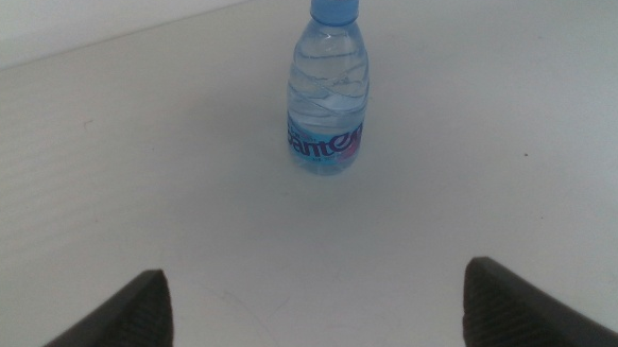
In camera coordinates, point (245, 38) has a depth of 560 millimeters.
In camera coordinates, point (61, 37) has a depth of 495 millimeters.
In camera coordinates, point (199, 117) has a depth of 482 millimeters.
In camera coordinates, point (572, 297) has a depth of 356 millimeters.
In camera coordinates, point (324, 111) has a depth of 351 millimeters.
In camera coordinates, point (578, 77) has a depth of 509 millimeters.
